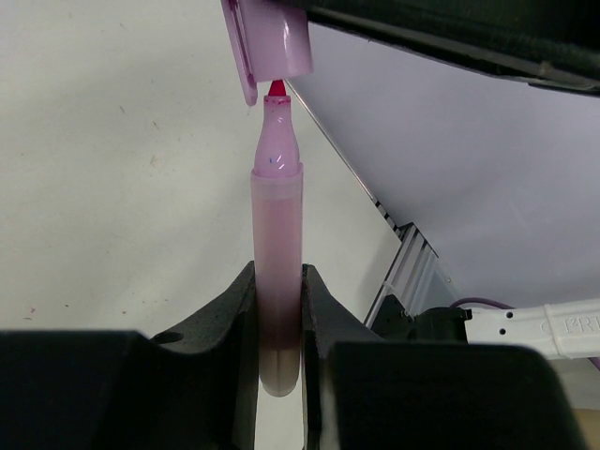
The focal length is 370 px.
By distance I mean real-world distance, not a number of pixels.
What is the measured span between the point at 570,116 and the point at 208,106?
49.0 cm

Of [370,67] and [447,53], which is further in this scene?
[370,67]

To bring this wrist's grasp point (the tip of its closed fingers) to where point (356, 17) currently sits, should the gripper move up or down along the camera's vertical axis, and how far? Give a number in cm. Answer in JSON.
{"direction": "up", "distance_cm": 5.7}

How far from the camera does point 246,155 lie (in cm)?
48.7

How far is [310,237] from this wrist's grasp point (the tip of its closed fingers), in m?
0.37

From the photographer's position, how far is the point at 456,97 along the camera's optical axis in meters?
0.55

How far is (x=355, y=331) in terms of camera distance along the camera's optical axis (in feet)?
0.27

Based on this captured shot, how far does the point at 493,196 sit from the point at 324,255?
0.31 meters

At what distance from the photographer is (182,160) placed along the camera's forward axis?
1.372 feet

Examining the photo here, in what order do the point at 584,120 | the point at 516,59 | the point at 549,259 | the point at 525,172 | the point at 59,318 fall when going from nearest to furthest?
the point at 516,59
the point at 59,318
the point at 584,120
the point at 525,172
the point at 549,259

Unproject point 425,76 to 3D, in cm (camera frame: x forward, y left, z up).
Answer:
(55.6, -19.3, 23.0)

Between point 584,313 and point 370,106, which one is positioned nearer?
point 584,313

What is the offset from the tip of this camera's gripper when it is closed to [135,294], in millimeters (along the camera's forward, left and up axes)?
(186, 144, -44)

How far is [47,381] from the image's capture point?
3.2 cm

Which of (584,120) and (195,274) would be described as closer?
(195,274)

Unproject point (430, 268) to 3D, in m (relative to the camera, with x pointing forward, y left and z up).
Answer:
(0.700, -0.253, -0.079)

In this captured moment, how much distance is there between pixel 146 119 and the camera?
0.41m

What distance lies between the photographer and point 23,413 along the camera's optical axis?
0.099 ft

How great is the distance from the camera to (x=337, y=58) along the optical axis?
602 millimetres

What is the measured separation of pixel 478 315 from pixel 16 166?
1.549 feet

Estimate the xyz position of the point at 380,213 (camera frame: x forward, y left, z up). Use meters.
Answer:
(0.657, -0.146, 0.025)

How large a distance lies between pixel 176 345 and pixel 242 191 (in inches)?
15.86

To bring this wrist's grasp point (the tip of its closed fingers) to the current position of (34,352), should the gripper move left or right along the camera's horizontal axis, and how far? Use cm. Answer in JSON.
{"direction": "left", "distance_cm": 1.9}

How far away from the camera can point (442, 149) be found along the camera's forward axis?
605 millimetres

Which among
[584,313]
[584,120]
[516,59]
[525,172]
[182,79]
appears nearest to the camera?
[516,59]

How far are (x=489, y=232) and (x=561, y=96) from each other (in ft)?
0.80

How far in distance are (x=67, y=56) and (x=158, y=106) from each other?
0.10 meters
